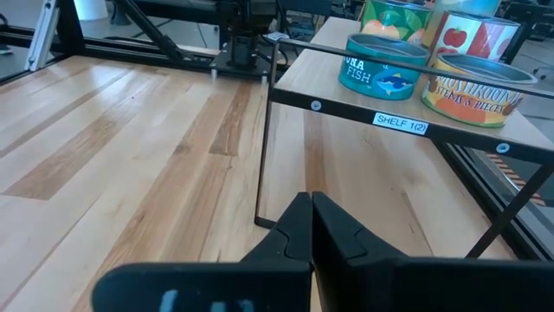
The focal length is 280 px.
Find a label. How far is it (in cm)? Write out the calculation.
Pixel: (401, 123)
Endpoints: (374, 118), (426, 129)
Size in the image = sqrt((426 - 374)^2 + (129 - 118)^2) = 53 px
Actual size: about 3.6 cm
Depth = focal length * actual size / size in the image = 280 * 3.6 / 53 = 19.0 cm
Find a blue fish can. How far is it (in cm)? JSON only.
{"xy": [386, 68], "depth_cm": 20.1}
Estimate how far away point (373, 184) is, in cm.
37.0
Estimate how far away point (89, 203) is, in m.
0.285
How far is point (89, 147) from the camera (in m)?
0.356
